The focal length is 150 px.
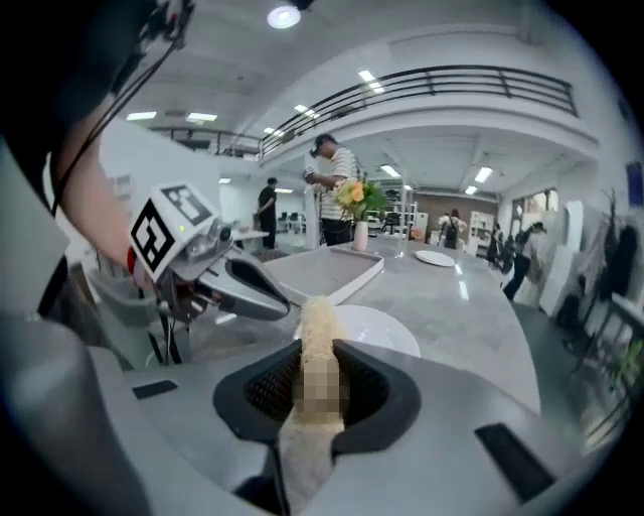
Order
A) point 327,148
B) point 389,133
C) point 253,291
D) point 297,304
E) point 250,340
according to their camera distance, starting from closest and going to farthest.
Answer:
1. point 253,291
2. point 250,340
3. point 297,304
4. point 327,148
5. point 389,133

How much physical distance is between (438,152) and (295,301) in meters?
4.053

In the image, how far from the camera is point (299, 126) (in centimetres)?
299.0

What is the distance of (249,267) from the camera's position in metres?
0.185

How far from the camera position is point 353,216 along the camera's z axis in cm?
61.0

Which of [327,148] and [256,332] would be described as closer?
[256,332]

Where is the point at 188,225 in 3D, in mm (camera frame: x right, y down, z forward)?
(-119, -33, 109)

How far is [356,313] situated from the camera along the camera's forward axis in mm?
225

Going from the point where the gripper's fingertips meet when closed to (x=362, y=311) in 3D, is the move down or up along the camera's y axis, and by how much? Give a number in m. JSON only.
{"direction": "down", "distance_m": 0.025}

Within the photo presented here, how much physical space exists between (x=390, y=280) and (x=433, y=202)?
592.7cm

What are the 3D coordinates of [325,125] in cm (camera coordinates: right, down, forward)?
(8.0, -263.5, 235.3)

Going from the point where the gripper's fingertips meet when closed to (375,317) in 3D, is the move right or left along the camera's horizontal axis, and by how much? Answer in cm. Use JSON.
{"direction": "right", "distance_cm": 9.0}

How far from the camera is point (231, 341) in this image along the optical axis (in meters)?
0.171

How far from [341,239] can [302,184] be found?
13.470 feet

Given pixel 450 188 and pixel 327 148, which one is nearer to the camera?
pixel 327 148

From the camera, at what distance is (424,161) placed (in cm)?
293.0

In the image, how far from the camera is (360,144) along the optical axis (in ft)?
8.206

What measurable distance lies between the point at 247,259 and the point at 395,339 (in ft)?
0.727

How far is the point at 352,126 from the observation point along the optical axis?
2133mm

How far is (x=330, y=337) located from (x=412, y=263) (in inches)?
19.25

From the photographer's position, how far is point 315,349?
9.5cm

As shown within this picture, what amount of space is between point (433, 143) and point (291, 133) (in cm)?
330.9

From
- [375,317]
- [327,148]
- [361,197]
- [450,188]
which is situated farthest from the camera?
[450,188]

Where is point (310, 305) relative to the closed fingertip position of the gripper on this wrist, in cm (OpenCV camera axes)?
(-0.3, -1.5, 2.3)

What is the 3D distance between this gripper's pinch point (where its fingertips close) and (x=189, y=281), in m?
0.112

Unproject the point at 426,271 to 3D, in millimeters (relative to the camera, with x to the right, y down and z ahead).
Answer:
(322, 29, 414)

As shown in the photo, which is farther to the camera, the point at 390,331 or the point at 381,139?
the point at 381,139
